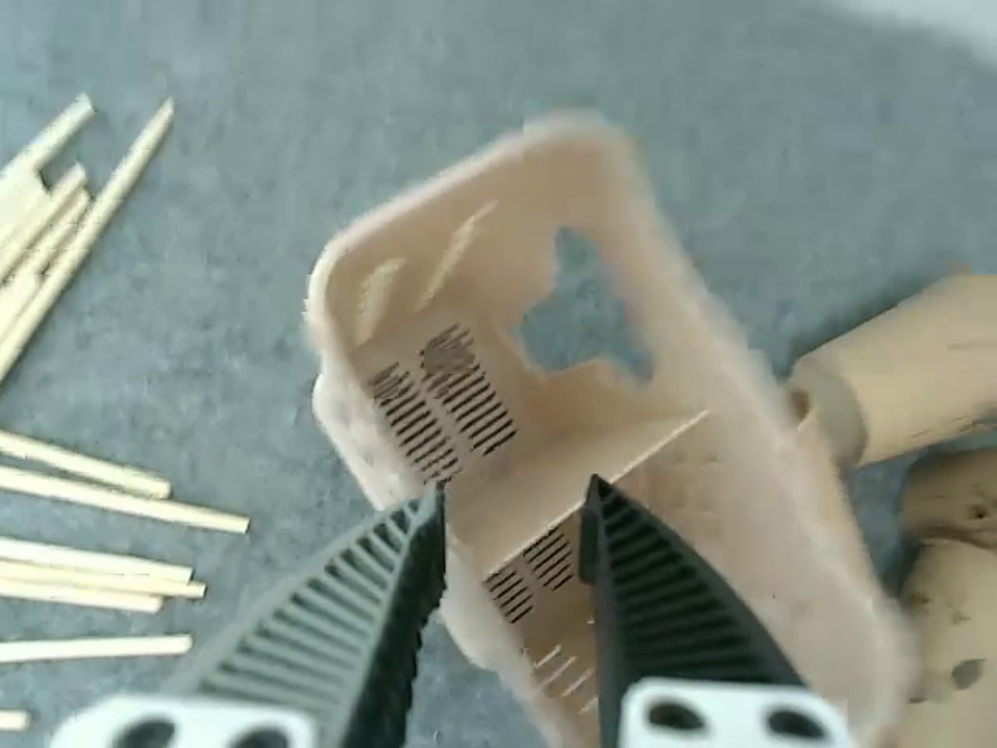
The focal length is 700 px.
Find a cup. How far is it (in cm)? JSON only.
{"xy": [902, 376], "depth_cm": 30.8}
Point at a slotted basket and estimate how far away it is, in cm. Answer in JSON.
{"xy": [513, 312], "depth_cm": 31.1}
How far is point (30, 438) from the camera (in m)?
0.252
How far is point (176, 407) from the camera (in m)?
0.269
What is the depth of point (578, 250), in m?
0.334
